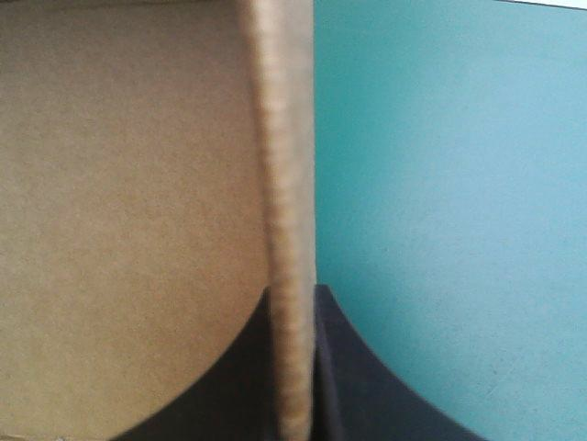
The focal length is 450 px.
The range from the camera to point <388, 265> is 35.3 centimetres.
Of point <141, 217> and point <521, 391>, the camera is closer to point <141, 217>.
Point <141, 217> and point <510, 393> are 27.0 centimetres apart.
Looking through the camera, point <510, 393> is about 30.5 centimetres away.
